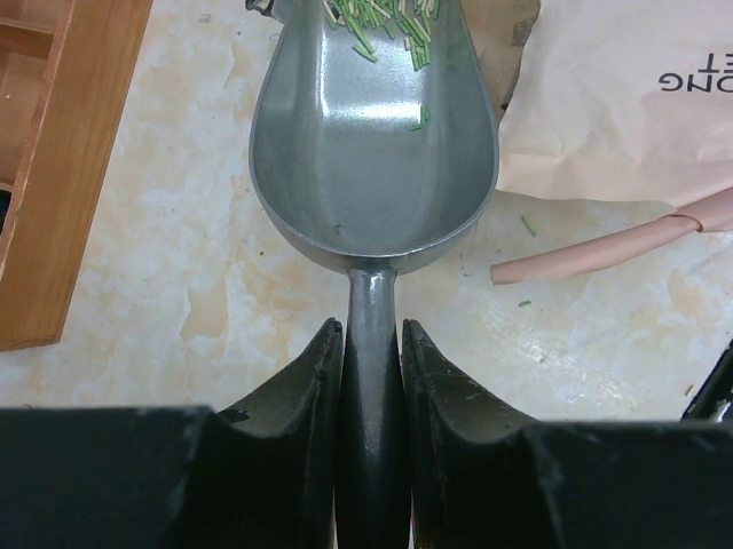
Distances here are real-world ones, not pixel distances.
- Euclidean distance point (x=660, y=402) to point (x=92, y=120): 13.5 in
- Euclidean distance point (x=352, y=185) to the tabletop at (x=173, y=285): 5.9 in
- Euclidean distance point (x=313, y=195) to point (x=209, y=160): 5.0 in
- Euclidean distance point (x=316, y=435) to point (x=419, y=257): 2.7 in
- depth at the tabletop at (x=173, y=285): 10.4 in
